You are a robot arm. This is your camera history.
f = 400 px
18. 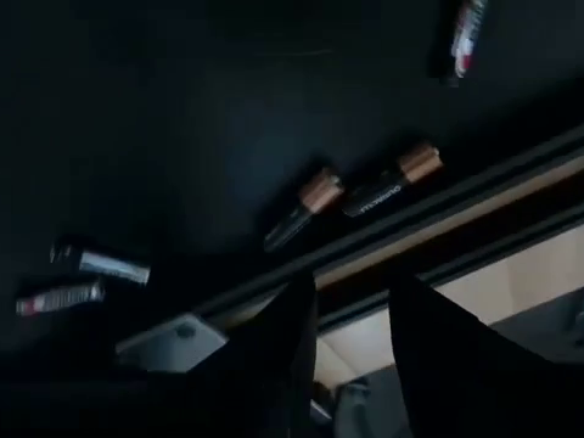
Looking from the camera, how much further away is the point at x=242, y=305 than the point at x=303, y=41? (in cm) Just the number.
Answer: 7.0
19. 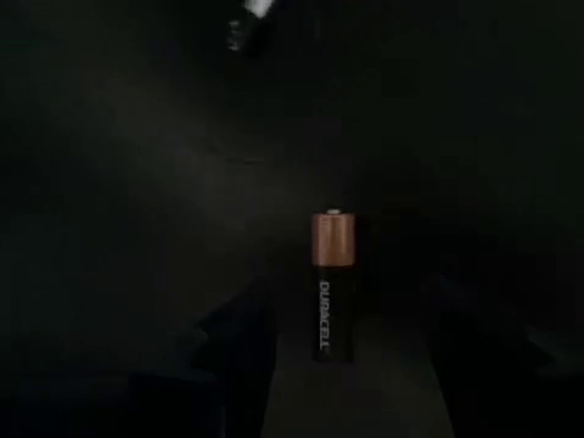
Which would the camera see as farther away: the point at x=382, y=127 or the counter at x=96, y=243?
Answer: counter at x=96, y=243
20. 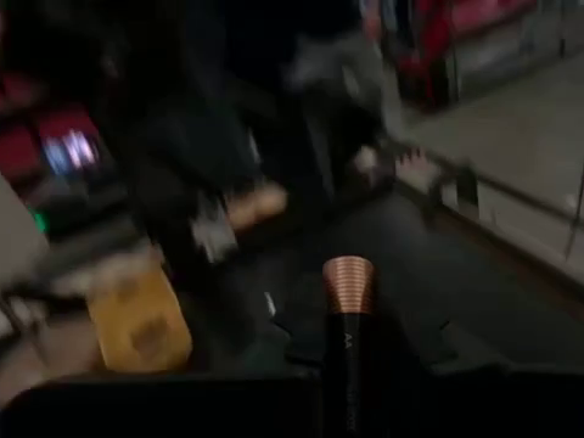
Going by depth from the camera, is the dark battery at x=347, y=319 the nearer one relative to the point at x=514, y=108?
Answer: yes
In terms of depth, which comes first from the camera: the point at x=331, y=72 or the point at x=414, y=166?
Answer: point at x=331, y=72
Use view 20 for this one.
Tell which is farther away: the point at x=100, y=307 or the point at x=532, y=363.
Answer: point at x=100, y=307
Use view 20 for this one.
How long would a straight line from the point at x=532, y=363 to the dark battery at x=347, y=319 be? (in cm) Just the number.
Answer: 35.6
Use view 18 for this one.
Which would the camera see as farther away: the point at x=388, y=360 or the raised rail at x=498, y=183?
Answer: point at x=388, y=360
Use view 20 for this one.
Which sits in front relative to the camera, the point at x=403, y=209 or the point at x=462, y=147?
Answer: point at x=403, y=209
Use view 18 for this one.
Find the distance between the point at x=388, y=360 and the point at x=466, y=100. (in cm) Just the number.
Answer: 21.6
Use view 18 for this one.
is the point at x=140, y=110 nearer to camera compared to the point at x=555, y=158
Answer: yes
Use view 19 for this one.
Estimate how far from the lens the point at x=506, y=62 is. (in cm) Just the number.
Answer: 12.3
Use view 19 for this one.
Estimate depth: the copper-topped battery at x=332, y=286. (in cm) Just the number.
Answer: 13.1
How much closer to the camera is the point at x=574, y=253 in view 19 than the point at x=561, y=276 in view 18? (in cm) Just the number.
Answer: 14.4
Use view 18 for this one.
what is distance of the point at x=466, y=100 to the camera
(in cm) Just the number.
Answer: 16.4
